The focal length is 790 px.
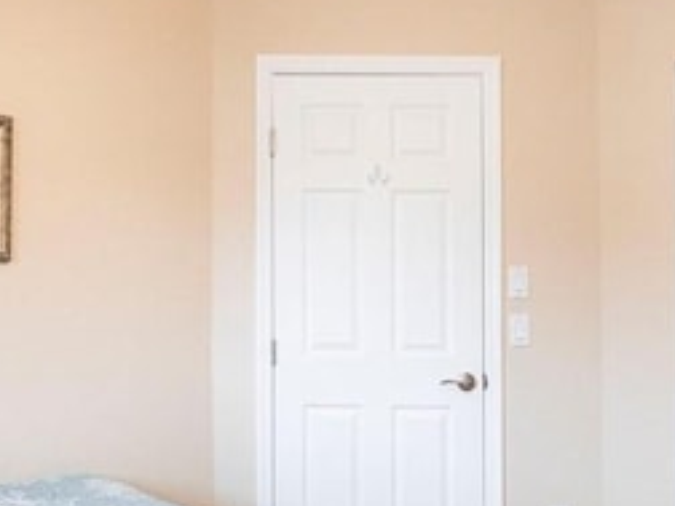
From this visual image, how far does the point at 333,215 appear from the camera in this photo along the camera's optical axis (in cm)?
291

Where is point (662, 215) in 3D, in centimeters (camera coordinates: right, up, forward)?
(107, 11, 284)

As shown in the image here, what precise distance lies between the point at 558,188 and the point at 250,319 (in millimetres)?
1201

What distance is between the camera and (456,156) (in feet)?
9.72

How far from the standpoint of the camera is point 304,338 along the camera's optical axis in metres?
2.88

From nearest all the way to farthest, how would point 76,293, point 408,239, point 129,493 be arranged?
point 129,493, point 76,293, point 408,239

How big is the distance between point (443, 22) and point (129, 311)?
1.52 meters

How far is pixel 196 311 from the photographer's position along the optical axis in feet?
9.22

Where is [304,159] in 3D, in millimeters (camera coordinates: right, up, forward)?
(-137, 333, 2920)

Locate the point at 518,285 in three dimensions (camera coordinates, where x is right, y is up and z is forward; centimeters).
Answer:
(63, -12, 293)

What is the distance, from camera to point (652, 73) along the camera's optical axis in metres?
2.92

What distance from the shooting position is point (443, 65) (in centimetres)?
298

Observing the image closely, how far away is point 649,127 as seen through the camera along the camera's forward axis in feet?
9.55

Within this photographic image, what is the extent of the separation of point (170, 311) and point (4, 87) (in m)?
0.91

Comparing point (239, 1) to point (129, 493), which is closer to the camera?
point (129, 493)

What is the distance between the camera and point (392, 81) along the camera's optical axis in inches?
117

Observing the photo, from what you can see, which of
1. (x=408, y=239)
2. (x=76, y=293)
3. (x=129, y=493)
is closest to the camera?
(x=129, y=493)

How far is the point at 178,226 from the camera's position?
2.78 m

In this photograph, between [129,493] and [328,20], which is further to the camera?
[328,20]

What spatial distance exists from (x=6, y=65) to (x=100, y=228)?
578 mm

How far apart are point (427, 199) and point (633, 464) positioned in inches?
46.2

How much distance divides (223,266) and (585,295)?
1302 millimetres

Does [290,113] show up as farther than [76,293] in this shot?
Yes
